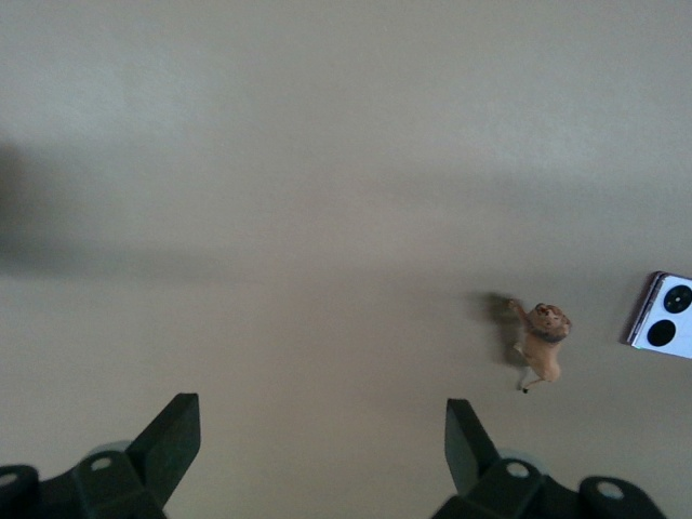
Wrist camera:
gap fingertips the lion (centimetres): 29.4
gap fingertips the phone (centimetres): 44.9
